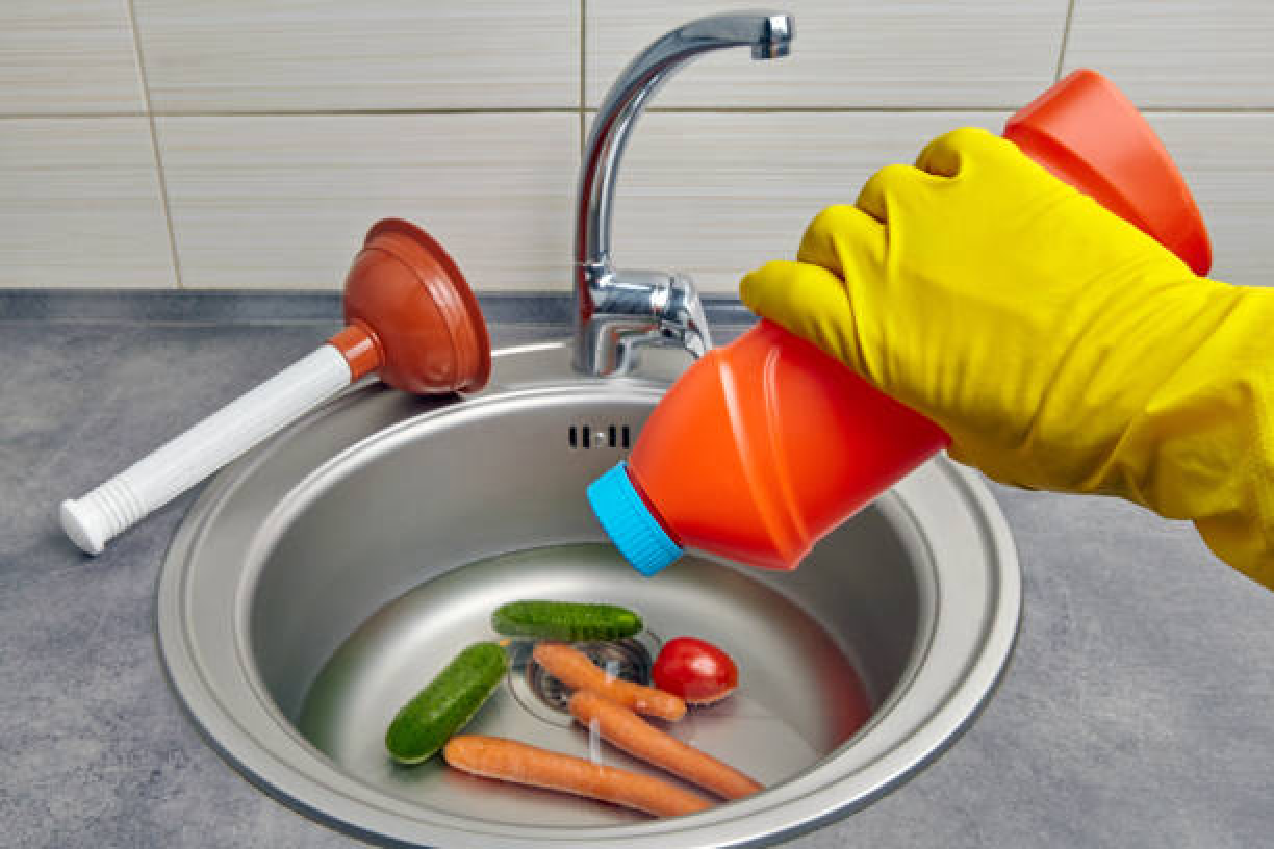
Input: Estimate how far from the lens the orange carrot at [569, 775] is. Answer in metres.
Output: 0.817 metres
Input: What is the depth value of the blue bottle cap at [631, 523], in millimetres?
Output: 699 millimetres
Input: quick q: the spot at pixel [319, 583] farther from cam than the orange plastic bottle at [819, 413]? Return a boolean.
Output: True
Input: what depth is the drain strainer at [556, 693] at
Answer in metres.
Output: 0.916 metres
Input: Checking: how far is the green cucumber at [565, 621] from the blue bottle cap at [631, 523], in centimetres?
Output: 23.0 centimetres
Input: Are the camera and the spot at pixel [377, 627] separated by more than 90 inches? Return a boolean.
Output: False
